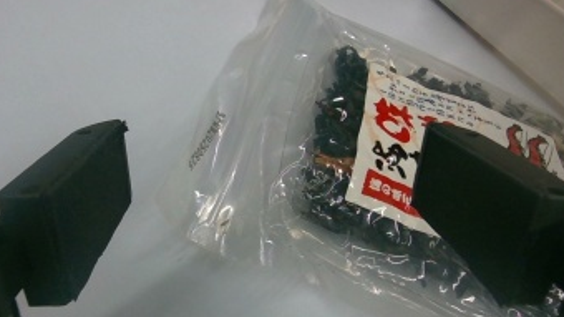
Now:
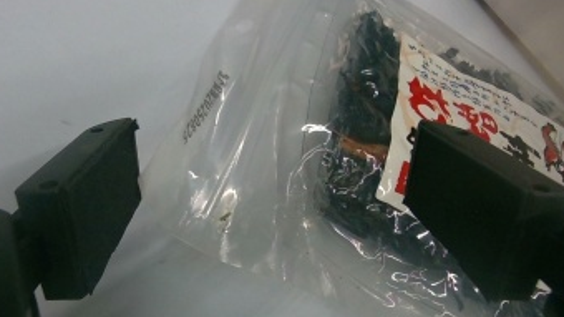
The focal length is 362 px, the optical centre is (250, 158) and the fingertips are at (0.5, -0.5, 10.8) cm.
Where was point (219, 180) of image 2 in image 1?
[219, 196]
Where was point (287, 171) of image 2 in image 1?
[269, 184]
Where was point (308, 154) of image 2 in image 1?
[285, 169]
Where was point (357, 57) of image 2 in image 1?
[332, 86]
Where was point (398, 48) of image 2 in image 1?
[366, 76]
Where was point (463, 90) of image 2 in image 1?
[428, 104]
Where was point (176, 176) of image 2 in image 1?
[185, 196]
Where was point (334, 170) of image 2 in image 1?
[308, 180]
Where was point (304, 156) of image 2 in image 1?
[282, 171]
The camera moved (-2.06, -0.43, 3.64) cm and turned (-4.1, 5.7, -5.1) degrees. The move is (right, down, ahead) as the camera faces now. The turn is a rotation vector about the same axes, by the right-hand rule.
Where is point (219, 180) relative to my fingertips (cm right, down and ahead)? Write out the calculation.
In image 1: (219, 196)
Lens distortion: small
Corrected for the turn = (219, 196) rotated by (4.1, -5.7, 5.1) degrees = (180, 166)
Parallax in x = 180 − 219 = -39 px
Pixels from centre = 180 − 250 = -70 px
Depth = (focal length × move right − pixels from centre × move ahead) / parallax = (362 × (-2.06) − (-70) × 3.64) / (-39) = (-745.72 − (-254.8)) / (-39) = -490.92 / (-39) = 12.6 cm
Right of the camera = (x − centre x) × depth / focal length = (219 − 250) × 12.6 / 362 = -1.1 cm
Down from the camera = (y − centre y) × depth / focal length = (180 − 158) × 12.6 / 362 = 0.8 cm
From the fingertips = (right, down, depth) − fingertips = (-1.1, 0.8, 12.6) − (0.5, -0.5, 10.8) = (-1.6, 1.3, 1.8) cm
Would closing now pinch that exact spot? maybe
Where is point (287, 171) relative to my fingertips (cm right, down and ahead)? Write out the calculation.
In image 1: (269, 184)
Lens distortion: small
Corrected for the turn = (269, 184) rotated by (4.1, -5.7, 5.1) degrees = (232, 158)
Parallax in x = 232 − 287 = -55 px
Pixels from centre = 232 − 250 = -18 px
Depth = (focal length × move right − pixels from centre × move ahead) / parallax = (362 × (-2.06) − (-18) × 3.64) / (-55) = (-745.72 − (-65.52)) / (-55) = -680.2 / (-55) = 12.4 cm
Right of the camera = (x − centre x) × depth / focal length = (287 − 250) × 12.4 / 362 = 1.3 cm
Down from the camera = (y − centre y) × depth / focal length = (171 − 158) × 12.4 / 362 = 0.4 cm
From the fingertips = (right, down, depth) − fingertips = (1.3, 0.4, 12.4) − (0.5, -0.5, 10.8) = (0.8, 0.9, 1.6) cm
Would closing now pinch that exact spot? maybe
